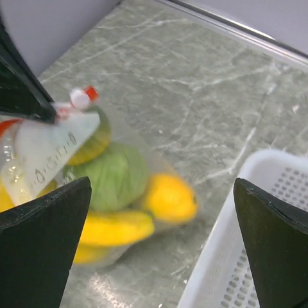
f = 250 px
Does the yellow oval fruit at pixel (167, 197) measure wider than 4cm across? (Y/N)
Y
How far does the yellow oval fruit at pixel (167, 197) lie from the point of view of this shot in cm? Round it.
~29cm
